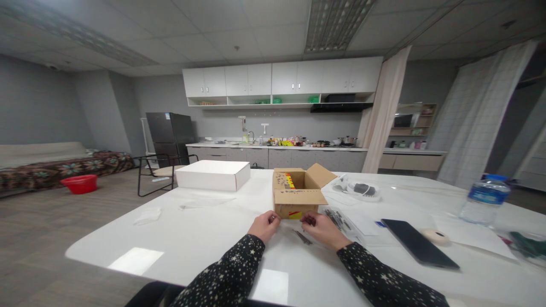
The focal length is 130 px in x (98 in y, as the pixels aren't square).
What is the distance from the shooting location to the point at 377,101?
2013 millimetres

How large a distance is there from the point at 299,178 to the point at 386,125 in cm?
208.7

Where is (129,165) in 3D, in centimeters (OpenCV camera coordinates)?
(-397.9, 36.6, 372.7)

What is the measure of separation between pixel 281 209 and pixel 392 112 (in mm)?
2308

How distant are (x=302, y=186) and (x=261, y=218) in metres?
0.322

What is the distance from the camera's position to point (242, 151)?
97.24 inches

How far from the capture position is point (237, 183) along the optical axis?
706 mm

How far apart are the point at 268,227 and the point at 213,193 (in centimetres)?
42.9

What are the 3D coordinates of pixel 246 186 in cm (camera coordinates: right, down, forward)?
(-14.7, 23.5, 76.1)

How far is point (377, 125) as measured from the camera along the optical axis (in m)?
2.067

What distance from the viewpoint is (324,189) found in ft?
2.398

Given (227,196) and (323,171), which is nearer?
(323,171)

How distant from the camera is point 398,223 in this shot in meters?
0.464

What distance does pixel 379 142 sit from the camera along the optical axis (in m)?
2.020

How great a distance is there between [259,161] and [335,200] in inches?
77.38

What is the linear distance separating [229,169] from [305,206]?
450mm

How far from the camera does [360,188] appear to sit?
63.5cm

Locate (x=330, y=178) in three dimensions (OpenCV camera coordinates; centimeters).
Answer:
(19.3, 9.9, 44.4)

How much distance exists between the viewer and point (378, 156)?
210.6cm
